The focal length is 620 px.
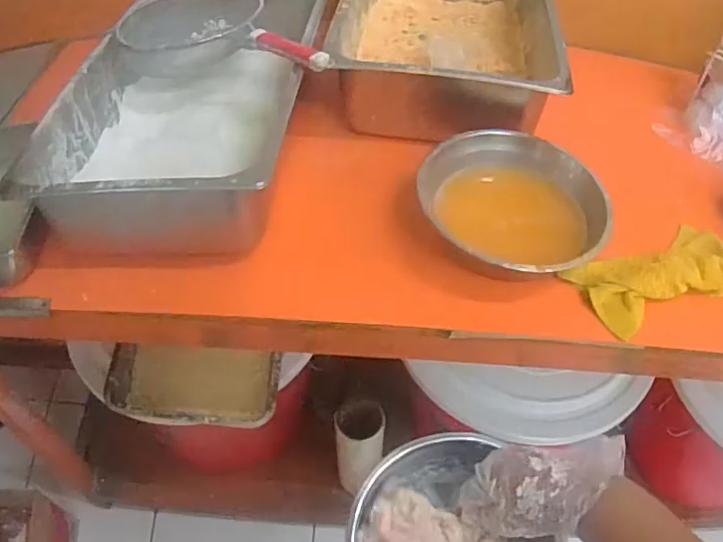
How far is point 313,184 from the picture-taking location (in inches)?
30.89

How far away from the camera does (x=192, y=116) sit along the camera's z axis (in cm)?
90.4

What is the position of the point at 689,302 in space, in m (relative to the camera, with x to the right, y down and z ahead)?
(0.406, 0.027, 0.687)

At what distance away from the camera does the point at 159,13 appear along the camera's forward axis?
2.963 feet

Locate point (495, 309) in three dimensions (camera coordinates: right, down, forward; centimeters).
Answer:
(15.2, 4.3, 68.6)

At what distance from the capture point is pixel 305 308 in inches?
27.24

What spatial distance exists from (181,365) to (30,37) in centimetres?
75.3

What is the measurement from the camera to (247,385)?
0.96 m

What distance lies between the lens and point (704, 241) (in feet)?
2.42

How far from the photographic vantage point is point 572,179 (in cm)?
71.9

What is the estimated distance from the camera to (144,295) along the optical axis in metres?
0.69

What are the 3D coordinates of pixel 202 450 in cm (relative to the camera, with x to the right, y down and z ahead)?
(-36.3, 39.4, 131.0)

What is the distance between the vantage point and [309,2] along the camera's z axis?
882mm
